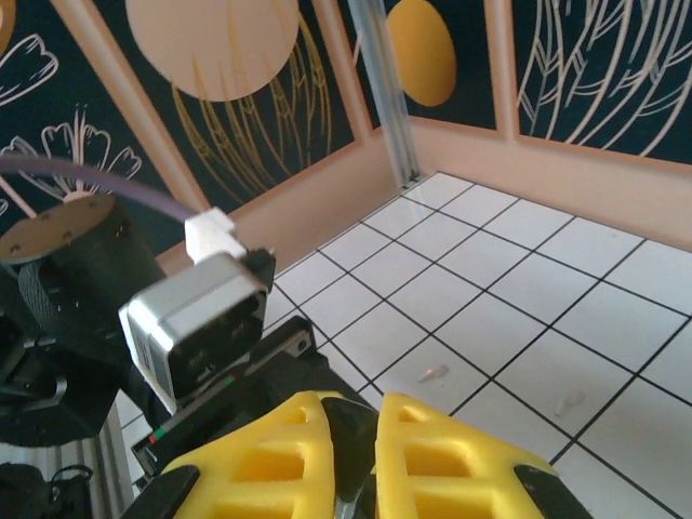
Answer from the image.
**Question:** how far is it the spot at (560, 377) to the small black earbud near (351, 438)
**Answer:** 44.0 cm

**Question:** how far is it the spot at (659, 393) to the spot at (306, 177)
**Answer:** 62.1 cm

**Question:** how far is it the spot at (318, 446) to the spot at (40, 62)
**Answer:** 67.4 cm

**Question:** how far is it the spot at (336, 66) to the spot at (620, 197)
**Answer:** 50.4 cm

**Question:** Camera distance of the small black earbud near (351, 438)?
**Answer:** 8.6 cm

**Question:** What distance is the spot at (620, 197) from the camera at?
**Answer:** 57.0 cm

